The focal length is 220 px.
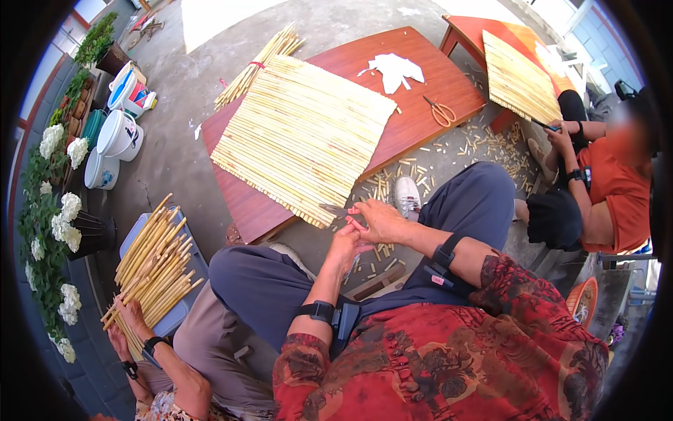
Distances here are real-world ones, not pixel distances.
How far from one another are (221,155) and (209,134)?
111mm

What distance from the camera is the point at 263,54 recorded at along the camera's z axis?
2.462ft

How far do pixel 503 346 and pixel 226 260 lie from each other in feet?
1.356

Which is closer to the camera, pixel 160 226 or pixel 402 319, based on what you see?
pixel 402 319

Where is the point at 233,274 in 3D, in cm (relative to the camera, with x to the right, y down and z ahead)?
(-17.5, 11.1, 32.2)

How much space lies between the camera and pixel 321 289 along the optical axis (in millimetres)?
375

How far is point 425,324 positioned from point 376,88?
62.1 cm

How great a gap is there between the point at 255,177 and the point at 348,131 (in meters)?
0.275

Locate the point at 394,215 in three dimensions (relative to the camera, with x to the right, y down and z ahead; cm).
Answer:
(11.7, 1.3, 43.0)

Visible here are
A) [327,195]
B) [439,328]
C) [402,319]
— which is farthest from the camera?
[327,195]

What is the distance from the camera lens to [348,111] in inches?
21.28

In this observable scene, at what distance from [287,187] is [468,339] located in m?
0.493

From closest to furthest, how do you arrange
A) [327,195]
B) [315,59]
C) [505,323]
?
1. [505,323]
2. [327,195]
3. [315,59]

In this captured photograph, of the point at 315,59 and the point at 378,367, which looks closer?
the point at 378,367

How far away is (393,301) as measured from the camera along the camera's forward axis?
356mm

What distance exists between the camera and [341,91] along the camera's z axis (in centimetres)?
54.3

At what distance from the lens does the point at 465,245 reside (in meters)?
0.303

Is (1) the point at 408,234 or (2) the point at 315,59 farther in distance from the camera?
(2) the point at 315,59

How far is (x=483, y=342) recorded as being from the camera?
6.32 inches

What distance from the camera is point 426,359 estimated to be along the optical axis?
0.588 ft

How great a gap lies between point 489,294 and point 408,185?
19.59 inches

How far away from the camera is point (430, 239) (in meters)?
0.354

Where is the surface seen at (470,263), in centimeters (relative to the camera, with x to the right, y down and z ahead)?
(21.0, 8.6, 28.5)
